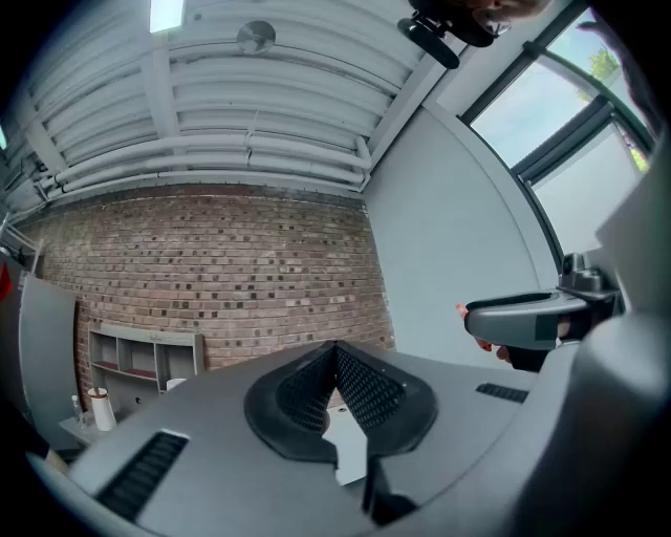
the surface at (x=449, y=177) distance from lens = 823 millimeters.
camera-to-surface at (x=358, y=279) distance = 1276 millimeters.
distance from camera to the surface at (x=286, y=233) = 1178 millimeters.
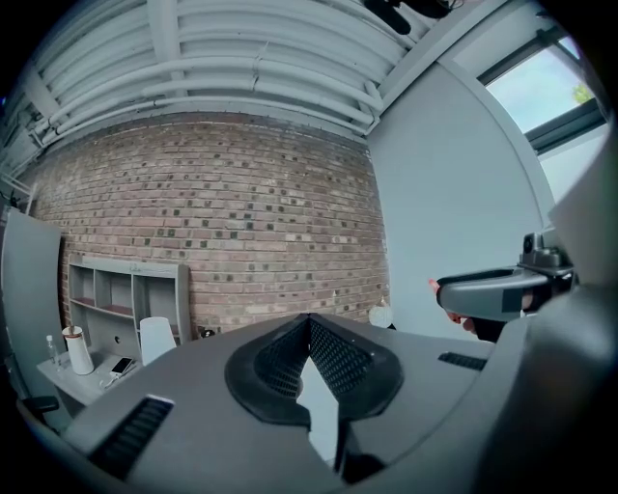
the surface at (x=230, y=279) distance from lens = 704 millimeters.
camera-to-surface at (x=270, y=147) distance = 910 millimeters.
distance from camera to the surface at (x=264, y=113) = 930 millimeters.
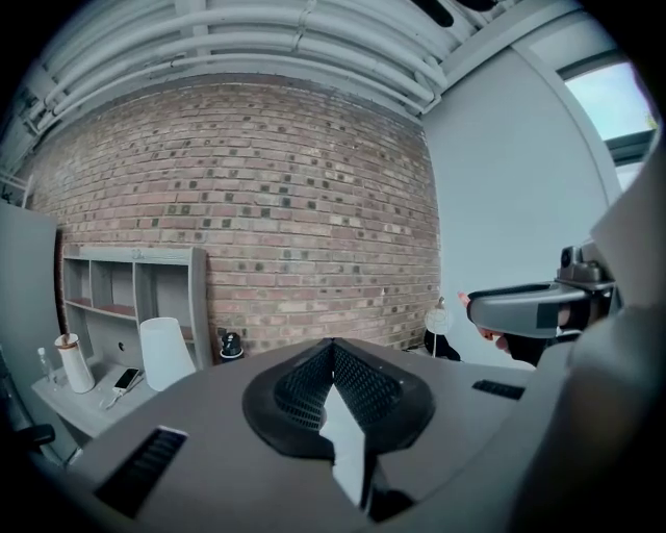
the surface at (x=253, y=146) distance from lens = 595 millimeters.
camera-to-surface at (x=446, y=270) distance = 958 millimeters.
distance from camera to the surface at (x=437, y=247) = 989 millimeters.
